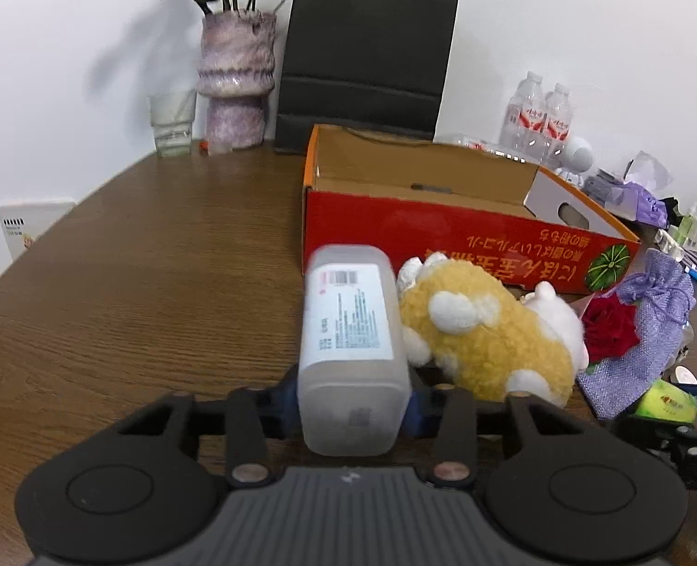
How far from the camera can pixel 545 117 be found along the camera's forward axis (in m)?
0.547

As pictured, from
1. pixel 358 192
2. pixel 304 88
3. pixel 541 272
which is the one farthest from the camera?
pixel 304 88

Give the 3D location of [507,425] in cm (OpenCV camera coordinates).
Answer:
(4.5, 4.0, 8.4)

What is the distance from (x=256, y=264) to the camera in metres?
0.269

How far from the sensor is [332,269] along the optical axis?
0.507 feet

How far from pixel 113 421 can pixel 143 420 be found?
10.0cm

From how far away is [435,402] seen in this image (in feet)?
0.327

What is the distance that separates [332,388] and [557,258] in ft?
0.801

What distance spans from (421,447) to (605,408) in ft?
0.440

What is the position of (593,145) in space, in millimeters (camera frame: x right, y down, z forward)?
(574, -325, 612)

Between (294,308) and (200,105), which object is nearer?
(294,308)

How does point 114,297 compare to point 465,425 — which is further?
point 114,297

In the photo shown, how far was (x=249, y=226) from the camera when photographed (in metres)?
0.319

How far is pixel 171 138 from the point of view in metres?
0.480

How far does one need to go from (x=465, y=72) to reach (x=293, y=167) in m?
0.397

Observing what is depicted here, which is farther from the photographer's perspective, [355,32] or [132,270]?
[355,32]

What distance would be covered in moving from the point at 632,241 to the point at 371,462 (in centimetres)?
31.6

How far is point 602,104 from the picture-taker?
54.7 cm

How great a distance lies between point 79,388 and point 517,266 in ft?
1.074

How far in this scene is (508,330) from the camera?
14.3 centimetres

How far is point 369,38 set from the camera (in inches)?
17.07

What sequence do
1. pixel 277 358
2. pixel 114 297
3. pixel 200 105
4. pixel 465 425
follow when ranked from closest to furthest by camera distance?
pixel 465 425, pixel 277 358, pixel 114 297, pixel 200 105

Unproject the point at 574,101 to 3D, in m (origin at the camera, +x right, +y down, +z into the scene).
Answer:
(0.494, -0.400, 0.557)
